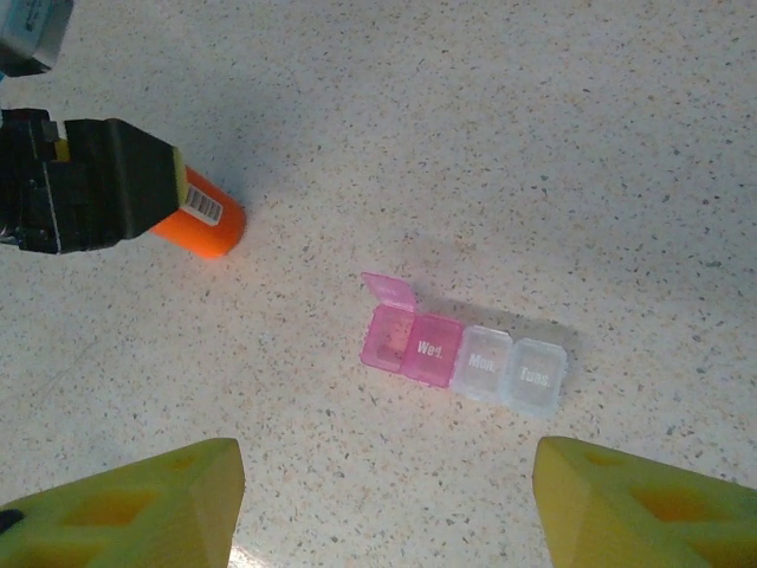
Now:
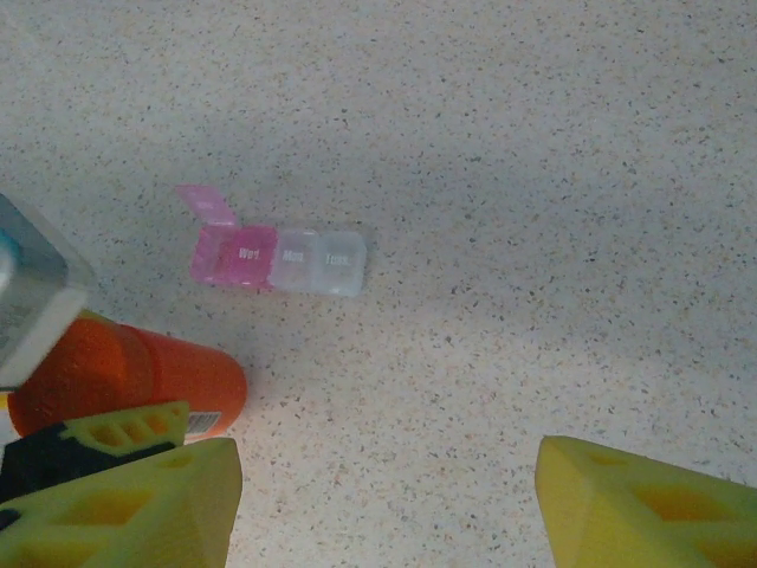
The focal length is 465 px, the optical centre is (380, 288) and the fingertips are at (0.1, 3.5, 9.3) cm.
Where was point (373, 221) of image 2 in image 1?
[572, 324]
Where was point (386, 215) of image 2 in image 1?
[588, 319]
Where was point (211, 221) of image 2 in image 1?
[387, 301]
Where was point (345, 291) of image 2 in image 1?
[536, 411]
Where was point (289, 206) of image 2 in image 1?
[471, 287]
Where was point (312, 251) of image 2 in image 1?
[504, 360]
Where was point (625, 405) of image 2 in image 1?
out of view
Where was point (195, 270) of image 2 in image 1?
[364, 349]
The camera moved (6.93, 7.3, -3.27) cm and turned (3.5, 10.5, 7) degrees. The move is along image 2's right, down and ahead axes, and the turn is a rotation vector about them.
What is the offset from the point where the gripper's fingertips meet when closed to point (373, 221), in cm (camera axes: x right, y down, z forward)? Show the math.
Match in image 1: (572, 324)
Lens distortion: small
Corrected for the turn = (572, 324) rotated by (-3.5, -10.5, -7) degrees = (484, 332)
Disparity in x = 484 - 373 = 111 px
Pixels from centre = 484 - 380 = 104 px
Depth = (focal length · move right - pixels from centre · move ahead) / disparity = (465 · 6.93 - 104 · (-3.27)) / 111 = (3222.45 - (-340.08)) / 111 = 3562.53 / 111 = 32.1 cm
Right of the camera = (x - centre x) · depth / focal length = (373 - 380) · 32.1 / 465 = -0.5 cm
Down from the camera = (y - centre y) · depth / focal length = (221 - 288) · 32.1 / 465 = -4.6 cm
From the fingertips = (right, down, depth) - fingertips = (-0.5, -4.6, 32.1) - (0.1, 3.5, 9.3) = (-0.6, -8.1, 22.8) cm
Would the fingertips close on that exact spot? no
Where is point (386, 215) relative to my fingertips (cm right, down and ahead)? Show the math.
Match in image 1: (588, 319)
Lens distortion: small
Corrected for the turn = (588, 319) rotated by (-3.5, -10.5, -7) degrees = (497, 326)
Disparity in x = 497 - 386 = 111 px
Pixels from centre = 497 - 380 = 117 px
Depth = (focal length · move right - pixels from centre · move ahead) / disparity = (465 · 6.93 - 117 · (-3.27)) / 111 = (3222.45 - (-382.59)) / 111 = 3605.04 / 111 = 32.5 cm
Right of the camera = (x - centre x) · depth / focal length = (386 - 380) · 32.5 / 465 = 0.4 cm
Down from the camera = (y - centre y) · depth / focal length = (215 - 288) · 32.5 / 465 = -5.1 cm
From the fingertips = (right, down, depth) - fingertips = (0.4, -5.1, 32.5) - (0.1, 3.5, 9.3) = (0.3, -8.6, 23.2) cm
Would the fingertips close on that exact spot? no
